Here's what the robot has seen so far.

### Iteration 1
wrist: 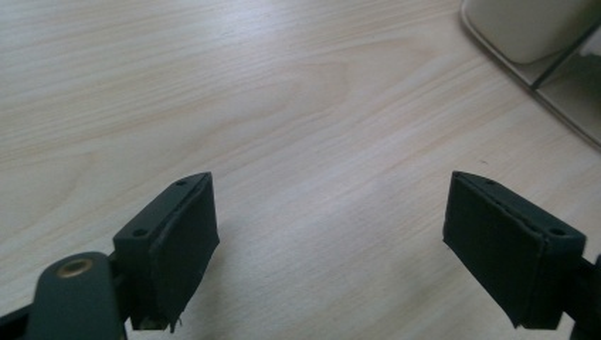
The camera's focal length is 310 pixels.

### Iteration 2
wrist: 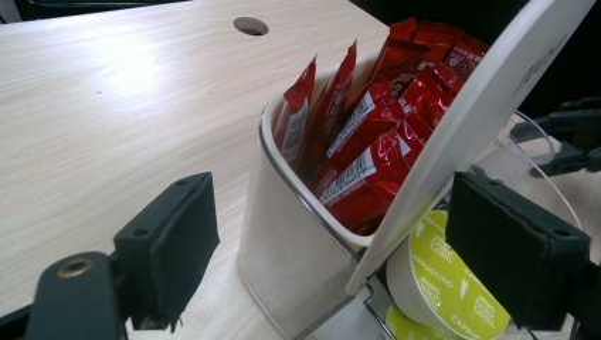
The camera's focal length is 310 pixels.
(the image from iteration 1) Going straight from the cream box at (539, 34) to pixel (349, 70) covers 9.2 centimeters.
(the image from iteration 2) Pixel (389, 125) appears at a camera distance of 11.9 centimeters.
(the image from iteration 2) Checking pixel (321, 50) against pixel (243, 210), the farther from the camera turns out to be pixel (321, 50).
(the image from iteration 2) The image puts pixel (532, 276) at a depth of 5.9 centimeters.
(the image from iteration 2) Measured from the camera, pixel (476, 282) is 12.9 centimeters away.
